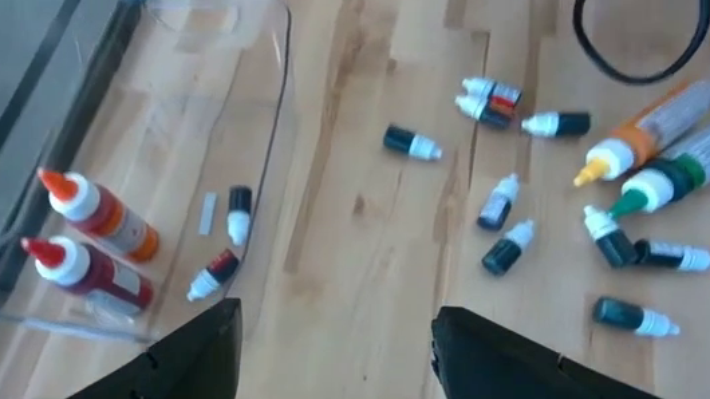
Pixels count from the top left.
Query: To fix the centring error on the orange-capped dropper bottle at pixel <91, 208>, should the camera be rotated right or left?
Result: left
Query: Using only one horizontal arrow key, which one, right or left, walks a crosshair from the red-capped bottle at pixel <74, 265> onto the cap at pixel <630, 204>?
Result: right
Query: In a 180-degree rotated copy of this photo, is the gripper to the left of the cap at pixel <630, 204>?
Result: no
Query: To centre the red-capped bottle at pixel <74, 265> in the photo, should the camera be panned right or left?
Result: left
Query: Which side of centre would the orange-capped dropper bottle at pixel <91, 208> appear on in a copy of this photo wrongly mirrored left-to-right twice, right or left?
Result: left
